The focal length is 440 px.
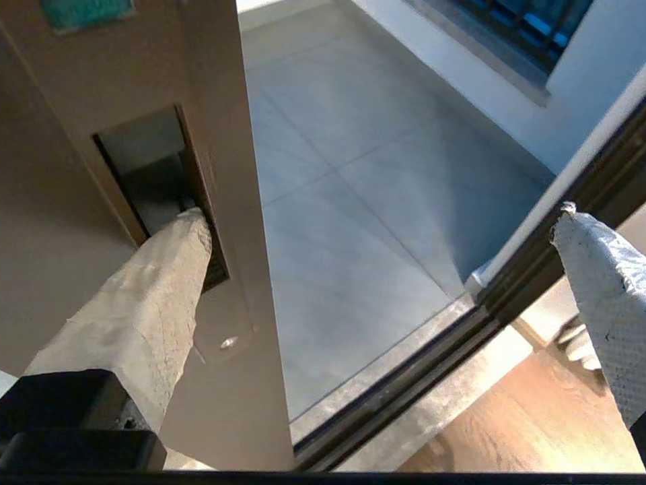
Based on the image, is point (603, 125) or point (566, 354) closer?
point (603, 125)

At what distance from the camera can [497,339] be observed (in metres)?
1.167

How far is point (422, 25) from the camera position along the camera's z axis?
1608 millimetres

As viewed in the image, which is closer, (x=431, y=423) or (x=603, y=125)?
(x=603, y=125)

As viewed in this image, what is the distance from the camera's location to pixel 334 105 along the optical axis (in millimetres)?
1658

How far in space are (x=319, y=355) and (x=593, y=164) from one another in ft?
2.592

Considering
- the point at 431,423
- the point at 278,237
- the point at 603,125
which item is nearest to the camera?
the point at 603,125

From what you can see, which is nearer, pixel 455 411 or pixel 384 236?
pixel 455 411

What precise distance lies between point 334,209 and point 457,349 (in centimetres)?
57.9

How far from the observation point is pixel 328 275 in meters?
1.297

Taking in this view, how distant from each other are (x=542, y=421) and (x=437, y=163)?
0.893m

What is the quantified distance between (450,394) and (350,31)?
5.090 feet

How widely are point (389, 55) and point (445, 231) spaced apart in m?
0.878

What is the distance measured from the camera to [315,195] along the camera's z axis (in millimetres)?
1442

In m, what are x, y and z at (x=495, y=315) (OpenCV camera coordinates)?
(0.483, 0.203, 1.189)

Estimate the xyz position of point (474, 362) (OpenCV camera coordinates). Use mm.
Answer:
(402, 320, 1134)

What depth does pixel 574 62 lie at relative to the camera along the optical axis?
1.237 metres

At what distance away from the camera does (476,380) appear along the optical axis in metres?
1.110

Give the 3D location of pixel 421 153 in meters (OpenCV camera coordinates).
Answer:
(0.356, -0.323, 1.560)

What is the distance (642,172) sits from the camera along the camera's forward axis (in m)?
0.683

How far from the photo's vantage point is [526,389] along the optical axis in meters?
1.102

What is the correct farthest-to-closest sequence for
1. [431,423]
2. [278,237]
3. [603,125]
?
[278,237] > [431,423] > [603,125]

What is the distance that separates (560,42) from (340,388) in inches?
49.90
